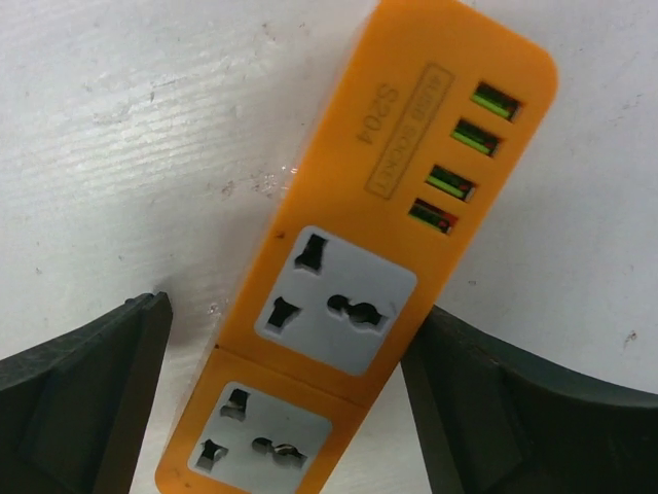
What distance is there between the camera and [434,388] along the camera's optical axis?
11.1cm

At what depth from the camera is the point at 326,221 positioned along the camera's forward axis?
0.11m

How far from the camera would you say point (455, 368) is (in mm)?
97

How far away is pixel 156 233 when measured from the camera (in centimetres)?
14.0

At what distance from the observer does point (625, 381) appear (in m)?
0.17

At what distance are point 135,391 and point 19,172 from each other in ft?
0.26

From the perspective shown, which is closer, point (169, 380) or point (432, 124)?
point (432, 124)

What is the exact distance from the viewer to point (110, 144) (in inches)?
5.16

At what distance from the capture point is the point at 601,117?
0.477ft

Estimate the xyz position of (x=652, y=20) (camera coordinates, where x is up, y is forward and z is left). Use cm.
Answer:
(6.7, 13.9, -9.5)

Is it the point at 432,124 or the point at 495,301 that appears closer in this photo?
the point at 432,124

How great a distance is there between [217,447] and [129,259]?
0.07m

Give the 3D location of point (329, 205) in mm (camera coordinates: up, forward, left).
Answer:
(10, 112, 0)

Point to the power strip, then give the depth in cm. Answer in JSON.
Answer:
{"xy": [392, 222], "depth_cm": 11.5}

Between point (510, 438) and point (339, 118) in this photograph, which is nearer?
point (510, 438)

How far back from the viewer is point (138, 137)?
0.13 meters

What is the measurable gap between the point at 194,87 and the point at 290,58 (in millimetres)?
30

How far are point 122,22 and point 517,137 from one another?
0.11 metres
